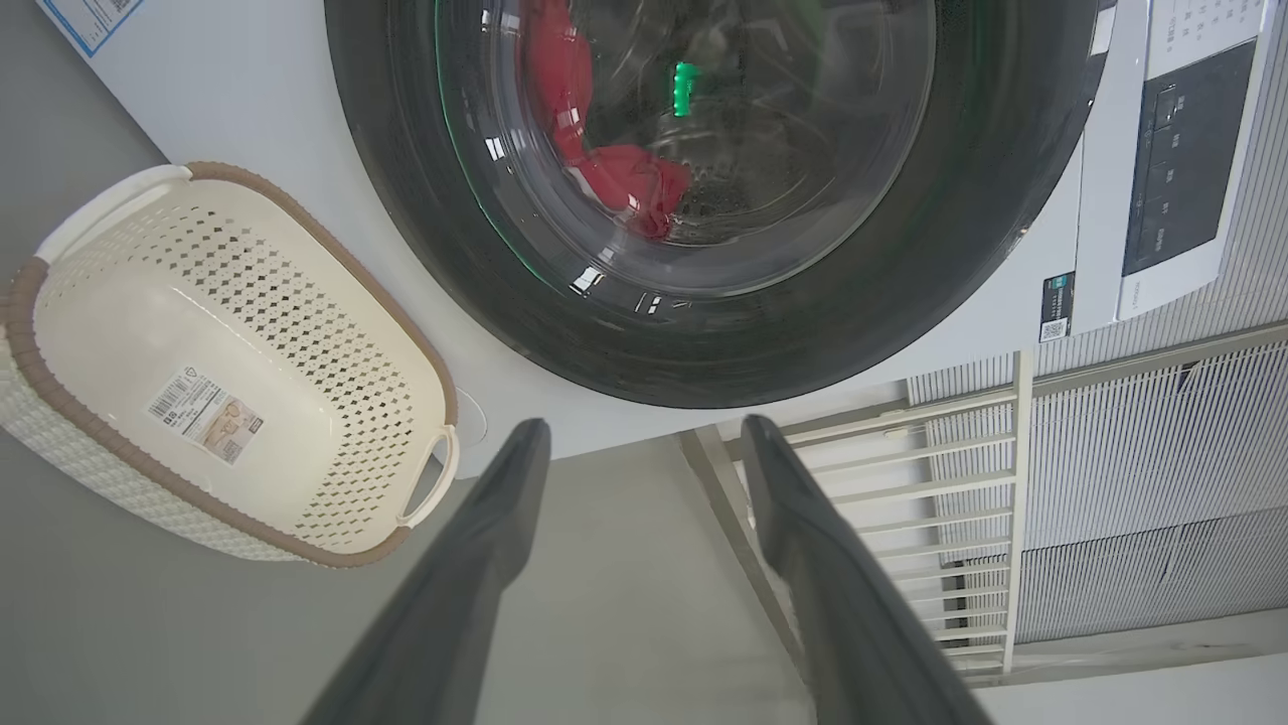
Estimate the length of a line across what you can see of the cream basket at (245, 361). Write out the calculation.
Real size ≈ 23.6 cm
Edge pixels: (138, 514), (333, 238)
Size in the image = √((333 - 138)² + (514 - 238)²) = 338 px
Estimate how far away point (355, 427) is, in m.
0.495
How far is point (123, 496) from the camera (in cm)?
28.9
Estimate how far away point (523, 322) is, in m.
0.405
